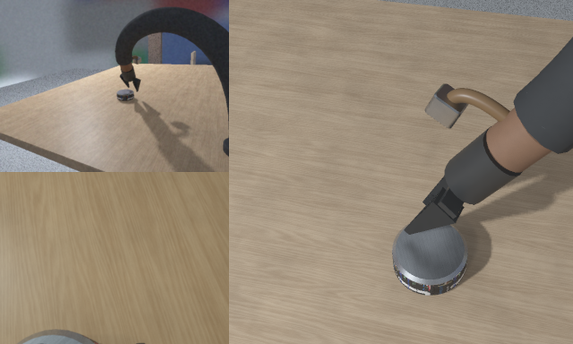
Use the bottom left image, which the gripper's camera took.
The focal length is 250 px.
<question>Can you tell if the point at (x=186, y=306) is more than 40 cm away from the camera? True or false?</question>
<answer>False.</answer>
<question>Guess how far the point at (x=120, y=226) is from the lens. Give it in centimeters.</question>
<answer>~20.9 cm.</answer>
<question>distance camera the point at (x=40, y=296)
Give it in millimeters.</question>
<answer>~195 mm.</answer>
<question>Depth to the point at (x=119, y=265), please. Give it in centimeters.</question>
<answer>~19.4 cm.</answer>
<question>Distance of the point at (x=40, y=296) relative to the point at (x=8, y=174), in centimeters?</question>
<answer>~14.6 cm.</answer>
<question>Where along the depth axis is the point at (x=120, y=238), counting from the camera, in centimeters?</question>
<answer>~20.4 cm.</answer>
